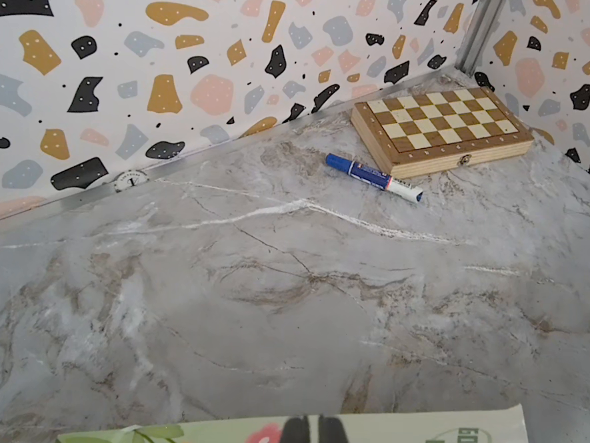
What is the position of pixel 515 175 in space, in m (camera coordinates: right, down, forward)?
(0.314, -0.063, 0.618)

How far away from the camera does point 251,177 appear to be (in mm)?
555

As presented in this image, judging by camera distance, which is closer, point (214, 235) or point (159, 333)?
point (159, 333)

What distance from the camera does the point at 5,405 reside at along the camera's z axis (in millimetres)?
382

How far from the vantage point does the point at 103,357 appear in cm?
41.1

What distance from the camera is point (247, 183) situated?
1.806ft

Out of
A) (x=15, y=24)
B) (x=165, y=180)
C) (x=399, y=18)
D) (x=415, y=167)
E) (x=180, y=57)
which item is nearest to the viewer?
(x=15, y=24)

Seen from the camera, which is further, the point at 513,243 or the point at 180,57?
the point at 513,243

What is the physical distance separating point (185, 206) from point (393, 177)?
253 millimetres

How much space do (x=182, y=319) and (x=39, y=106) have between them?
238mm

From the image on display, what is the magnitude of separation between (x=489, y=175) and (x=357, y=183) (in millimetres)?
196

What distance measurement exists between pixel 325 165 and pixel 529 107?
0.419m

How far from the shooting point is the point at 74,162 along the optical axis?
0.509m

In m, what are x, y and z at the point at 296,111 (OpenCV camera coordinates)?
(0.003, -0.154, 0.658)

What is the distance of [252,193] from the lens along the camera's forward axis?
54.2cm

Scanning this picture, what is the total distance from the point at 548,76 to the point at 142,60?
62.6 cm

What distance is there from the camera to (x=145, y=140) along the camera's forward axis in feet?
1.782

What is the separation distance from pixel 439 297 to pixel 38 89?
44.9 cm

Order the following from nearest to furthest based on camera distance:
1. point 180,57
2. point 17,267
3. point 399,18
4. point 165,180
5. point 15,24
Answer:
point 15,24
point 17,267
point 180,57
point 165,180
point 399,18

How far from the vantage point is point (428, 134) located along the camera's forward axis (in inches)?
23.65

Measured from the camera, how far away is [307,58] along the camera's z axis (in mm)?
597

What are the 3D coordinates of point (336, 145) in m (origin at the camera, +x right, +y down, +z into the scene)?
(0.058, -0.098, 0.609)

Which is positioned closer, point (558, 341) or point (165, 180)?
point (558, 341)
